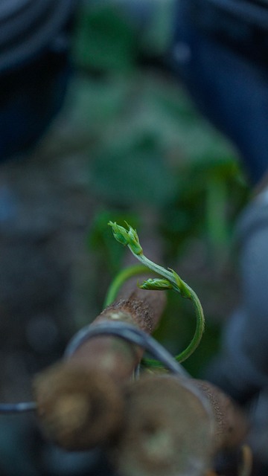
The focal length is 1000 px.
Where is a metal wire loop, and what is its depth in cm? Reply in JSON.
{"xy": [128, 336], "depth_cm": 34.9}
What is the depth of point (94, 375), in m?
0.313
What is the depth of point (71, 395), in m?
0.313
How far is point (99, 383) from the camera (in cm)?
31.3
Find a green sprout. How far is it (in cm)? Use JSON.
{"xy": [156, 282], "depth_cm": 39.1}
